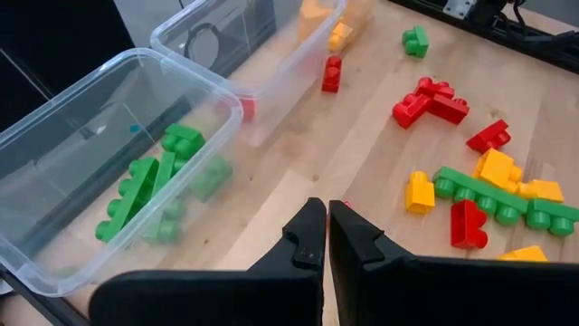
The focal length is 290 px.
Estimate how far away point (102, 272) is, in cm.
26.2
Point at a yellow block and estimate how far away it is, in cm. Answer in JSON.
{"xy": [419, 205], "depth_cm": 41.3}
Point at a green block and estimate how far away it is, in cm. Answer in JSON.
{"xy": [501, 204], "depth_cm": 41.6}
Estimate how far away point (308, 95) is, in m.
0.541
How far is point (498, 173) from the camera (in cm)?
43.8
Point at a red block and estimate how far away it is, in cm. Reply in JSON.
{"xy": [469, 238], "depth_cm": 38.6}
